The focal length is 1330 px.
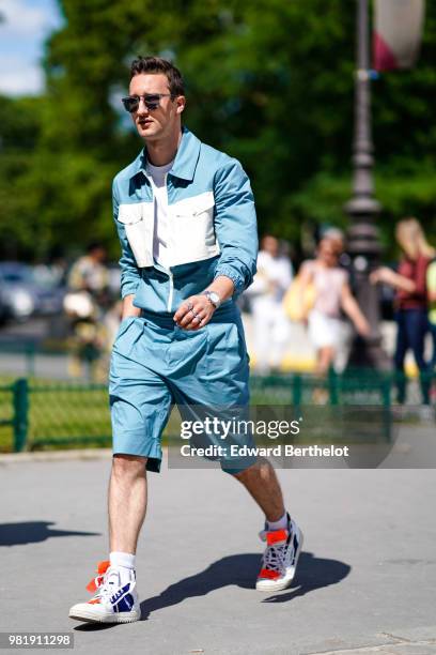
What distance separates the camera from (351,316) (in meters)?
13.3

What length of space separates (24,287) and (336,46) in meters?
15.4

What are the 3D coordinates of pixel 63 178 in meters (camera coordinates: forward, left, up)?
(48.12, 5.61, 5.41)

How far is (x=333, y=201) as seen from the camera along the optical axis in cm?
3572

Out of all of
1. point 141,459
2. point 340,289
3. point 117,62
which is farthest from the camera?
point 117,62

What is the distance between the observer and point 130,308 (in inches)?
209

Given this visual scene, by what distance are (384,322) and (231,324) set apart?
22.6 meters

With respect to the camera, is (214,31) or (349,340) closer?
(349,340)

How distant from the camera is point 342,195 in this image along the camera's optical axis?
3509 centimetres

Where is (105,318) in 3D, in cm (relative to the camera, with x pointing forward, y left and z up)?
(1802, 153, 12)

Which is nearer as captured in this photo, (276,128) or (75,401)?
(75,401)

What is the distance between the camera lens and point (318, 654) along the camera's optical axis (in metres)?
4.39

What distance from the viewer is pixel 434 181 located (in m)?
34.6

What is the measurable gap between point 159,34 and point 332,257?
34230mm

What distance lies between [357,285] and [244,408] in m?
10.0

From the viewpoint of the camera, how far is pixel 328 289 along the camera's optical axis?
13352 mm

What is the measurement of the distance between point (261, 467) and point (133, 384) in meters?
0.65

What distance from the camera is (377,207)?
1536 cm

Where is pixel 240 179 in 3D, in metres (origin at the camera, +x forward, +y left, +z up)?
(5.16, -0.09, 0.58)

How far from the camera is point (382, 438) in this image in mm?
10602

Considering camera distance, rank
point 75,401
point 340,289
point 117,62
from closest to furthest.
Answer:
point 75,401
point 340,289
point 117,62

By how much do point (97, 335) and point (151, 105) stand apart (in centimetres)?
1294

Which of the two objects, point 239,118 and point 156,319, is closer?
point 156,319
